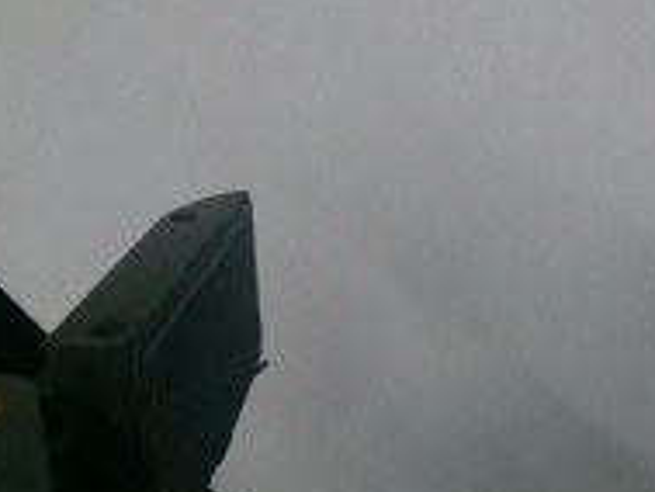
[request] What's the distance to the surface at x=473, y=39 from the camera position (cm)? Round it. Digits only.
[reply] 17
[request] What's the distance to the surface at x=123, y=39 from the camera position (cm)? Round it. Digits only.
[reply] 19
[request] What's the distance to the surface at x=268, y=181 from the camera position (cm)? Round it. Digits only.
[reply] 16
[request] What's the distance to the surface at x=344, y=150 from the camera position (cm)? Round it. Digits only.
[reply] 16
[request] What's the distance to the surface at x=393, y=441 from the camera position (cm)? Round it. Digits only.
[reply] 13
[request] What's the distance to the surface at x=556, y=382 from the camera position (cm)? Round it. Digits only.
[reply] 13
